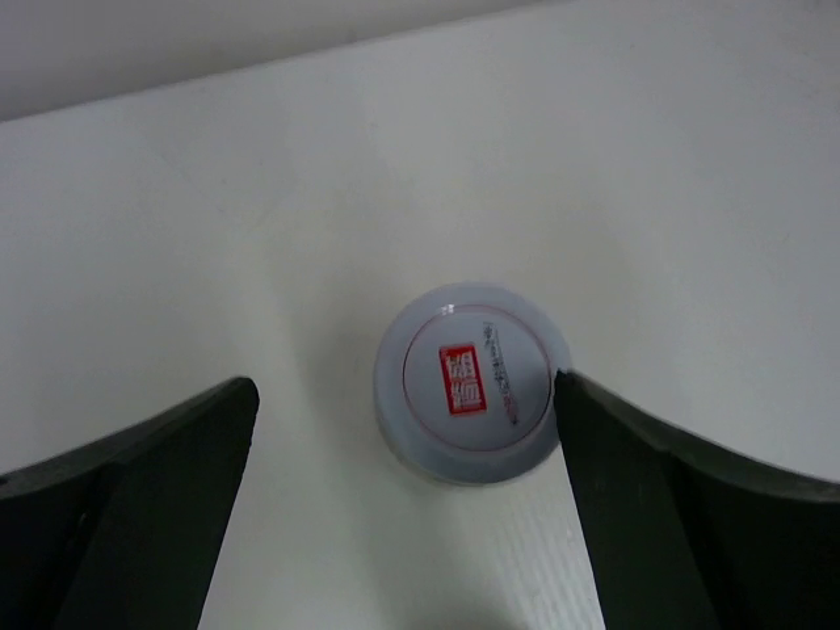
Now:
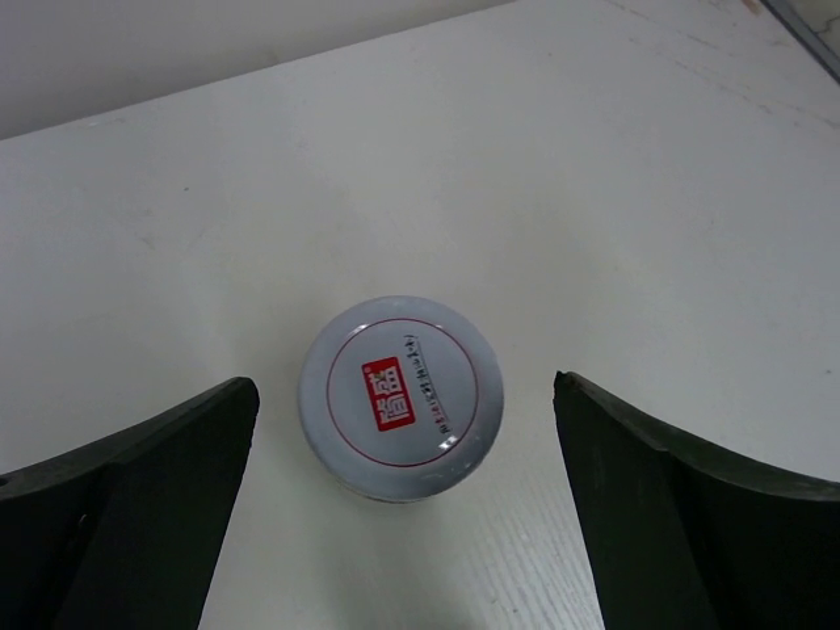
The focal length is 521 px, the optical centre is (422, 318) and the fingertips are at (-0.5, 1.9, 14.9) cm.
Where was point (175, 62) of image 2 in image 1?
[256, 35]
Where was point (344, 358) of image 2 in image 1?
[421, 341]
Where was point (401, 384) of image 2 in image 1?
[475, 370]
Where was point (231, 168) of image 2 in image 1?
[304, 144]
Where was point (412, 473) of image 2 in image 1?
[482, 458]
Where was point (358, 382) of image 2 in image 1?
[435, 366]
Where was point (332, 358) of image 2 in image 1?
[410, 340]
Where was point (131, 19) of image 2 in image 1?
out of view
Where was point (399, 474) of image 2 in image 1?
[469, 459]
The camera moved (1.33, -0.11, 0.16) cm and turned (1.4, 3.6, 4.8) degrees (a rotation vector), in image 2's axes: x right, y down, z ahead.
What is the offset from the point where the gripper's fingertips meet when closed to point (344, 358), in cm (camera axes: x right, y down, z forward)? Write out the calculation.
In image 1: (421, 341)
Lens distortion: small
Corrected for the turn = (421, 341) rotated by (-1.4, -3.6, -4.8) degrees = (391, 355)
Disparity in x = 391 - 344 = 47 px
Pixels from centre = 391 - 422 = -31 px
Depth = (focal length × move right - pixels from centre × move ahead) / disparity = (521 × 1.33 - (-31) × 0.16) / 47 = (692.93 - (-4.96)) / 47 = 697.89 / 47 = 14.8 cm
Right of the camera = (x - centre x) × depth / focal length = (344 - 422) × 14.8 / 521 = -2.2 cm
Down from the camera = (y - centre y) × depth / focal length = (358 - 318) × 14.8 / 521 = 1.1 cm
From the fingertips = (right, down, depth) - fingertips = (-2.2, 1.1, 14.8) - (-0.5, 1.9, 14.9) = (-1.7, -0.8, -0.1) cm
Between the fingers? maybe
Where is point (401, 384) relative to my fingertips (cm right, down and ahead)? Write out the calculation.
In image 1: (475, 370)
Lens distortion: small
Corrected for the turn = (475, 370) rotated by (-1.4, -3.6, -4.8) degrees = (447, 379)
Disparity in x = 447 - 401 = 46 px
Pixels from centre = 447 - 422 = 25 px
Depth = (focal length × move right - pixels from centre × move ahead) / disparity = (521 × 1.33 - 25 × 0.16) / 46 = (692.93 - 4) / 46 = 688.93 / 46 = 15.0 cm
Right of the camera = (x - centre x) × depth / focal length = (401 - 422) × 15.0 / 521 = -0.6 cm
Down from the camera = (y - centre y) × depth / focal length = (384 - 318) × 15.0 / 521 = 1.9 cm
From the fingertips = (right, down, depth) - fingertips = (-0.6, 1.9, 15.0) - (-0.5, 1.9, 14.9) = (-0.1, 0.0, 0.1) cm
Between the fingers? yes
